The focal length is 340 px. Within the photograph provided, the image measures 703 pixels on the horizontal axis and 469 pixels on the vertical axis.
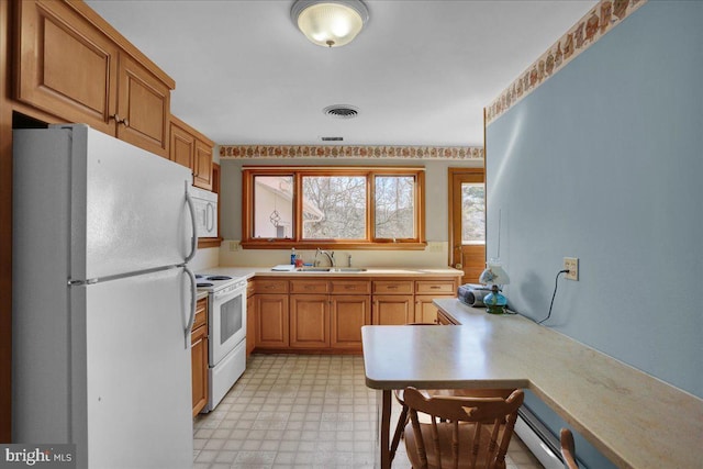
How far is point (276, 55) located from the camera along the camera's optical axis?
1.97 m

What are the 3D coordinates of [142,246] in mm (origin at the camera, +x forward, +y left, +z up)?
(1331, 811, -47)

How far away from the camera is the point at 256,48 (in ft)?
6.23

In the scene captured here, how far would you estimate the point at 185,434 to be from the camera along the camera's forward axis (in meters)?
1.66

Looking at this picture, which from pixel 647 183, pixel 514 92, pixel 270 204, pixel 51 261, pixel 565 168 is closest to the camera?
pixel 51 261

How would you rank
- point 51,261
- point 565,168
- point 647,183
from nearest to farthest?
point 51,261 < point 647,183 < point 565,168

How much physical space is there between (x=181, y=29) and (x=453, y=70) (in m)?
1.55

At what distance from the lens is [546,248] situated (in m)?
1.93

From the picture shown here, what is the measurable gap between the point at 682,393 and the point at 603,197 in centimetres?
78

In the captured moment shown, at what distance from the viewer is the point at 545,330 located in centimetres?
184

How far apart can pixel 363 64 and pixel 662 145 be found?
1.51 metres

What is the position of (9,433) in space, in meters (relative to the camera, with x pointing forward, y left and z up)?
(1.08, 1.08, -0.63)

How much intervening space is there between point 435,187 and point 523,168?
1927mm

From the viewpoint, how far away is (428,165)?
4.09m

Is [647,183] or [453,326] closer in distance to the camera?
[647,183]

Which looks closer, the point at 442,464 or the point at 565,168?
the point at 442,464

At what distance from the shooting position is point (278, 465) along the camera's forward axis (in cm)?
189

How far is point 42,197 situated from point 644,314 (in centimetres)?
211

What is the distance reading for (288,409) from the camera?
2.50 meters

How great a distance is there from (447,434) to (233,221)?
134 inches

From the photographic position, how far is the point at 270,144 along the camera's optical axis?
4.01m

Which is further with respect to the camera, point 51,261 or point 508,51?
point 508,51

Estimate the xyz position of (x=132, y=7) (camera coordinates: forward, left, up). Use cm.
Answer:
(154, 99, 102)
